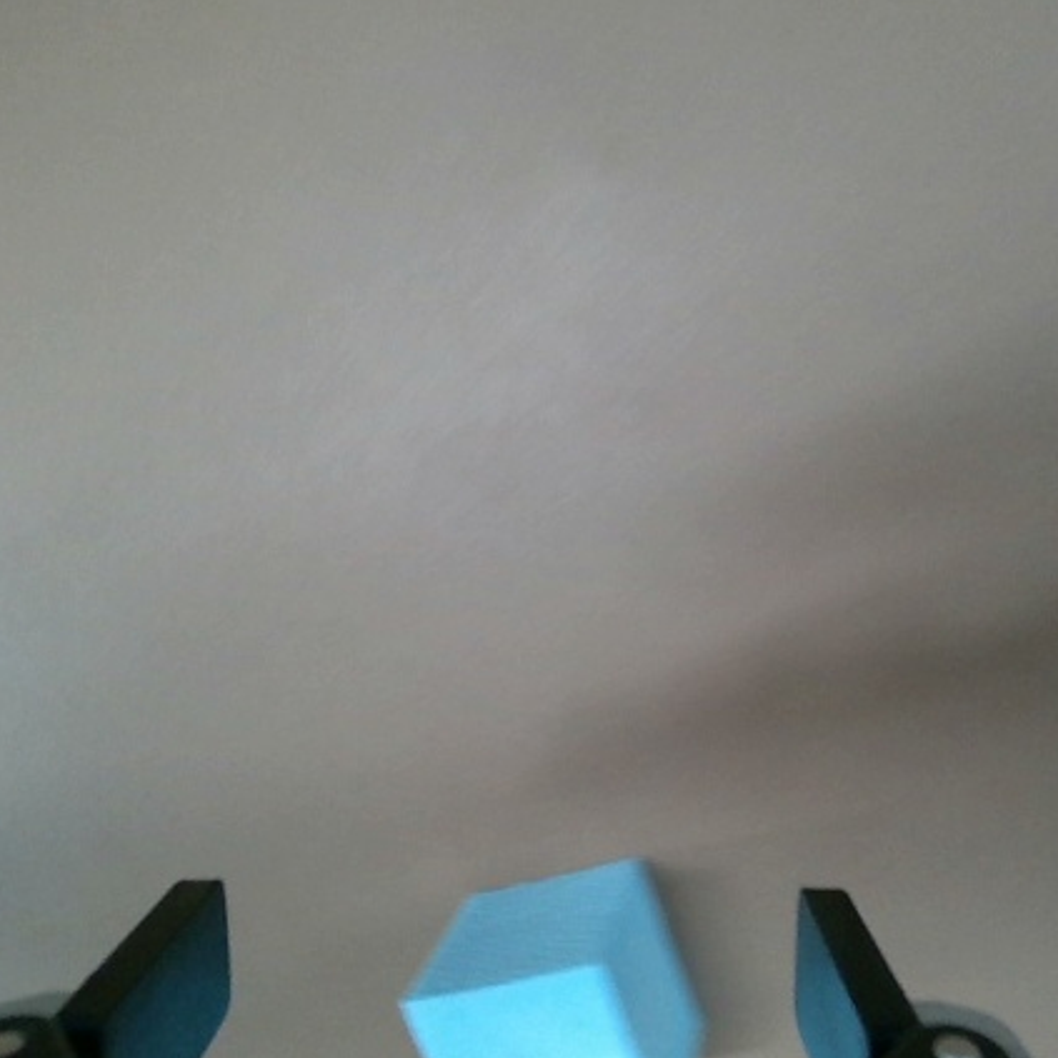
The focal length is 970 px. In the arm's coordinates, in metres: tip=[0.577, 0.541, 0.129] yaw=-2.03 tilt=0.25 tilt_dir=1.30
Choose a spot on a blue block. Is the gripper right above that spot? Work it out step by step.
Blue block: pixel (559, 1014)
Where the gripper would land: (648, 686)
Offset right in the image ≈ -0.011 m
Offset up in the image ≈ -0.065 m
Image right, in the arm's axes = (cos(yaw), sin(yaw)) = (cos(-2.03), sin(-2.03)) = (-0.443, -0.896)
Image up, in the arm's axes = (-sin(yaw), cos(yaw)) = (0.896, -0.443)
Move = offset right · image right + offset up · image up = -0.011 · (-0.443, -0.896) + (-0.065) · (0.896, -0.443) = (-0.053, 0.039) m
Goal = tip + move = (0.577, 0.541) + (-0.053, 0.039) = (0.524, 0.580) m
Distance to move = √((-0.053)² + 0.039²) = 0.066 m
Lined up (within 0.02 m)? 0.066 ≥ 0.02, so no
